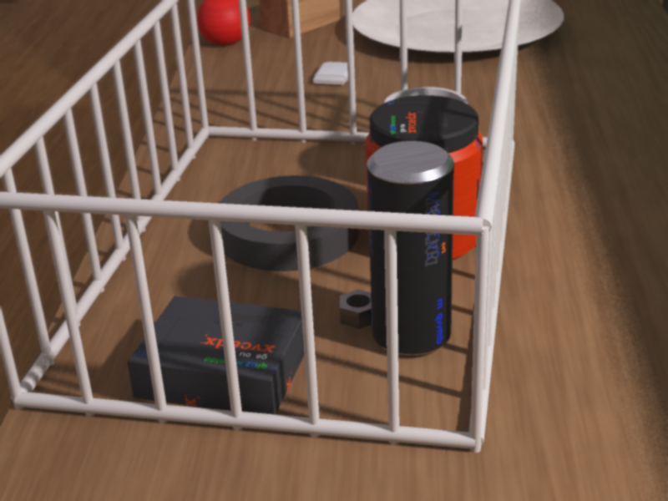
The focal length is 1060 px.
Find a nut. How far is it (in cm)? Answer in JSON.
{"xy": [356, 309], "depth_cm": 71.8}
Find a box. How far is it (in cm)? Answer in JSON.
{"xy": [203, 355], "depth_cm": 65.3}
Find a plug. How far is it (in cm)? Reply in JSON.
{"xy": [331, 73], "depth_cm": 110.6}
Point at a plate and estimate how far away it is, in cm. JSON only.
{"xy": [440, 22], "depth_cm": 124.7}
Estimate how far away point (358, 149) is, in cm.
96.6
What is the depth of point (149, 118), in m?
0.850
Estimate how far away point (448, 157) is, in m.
0.641
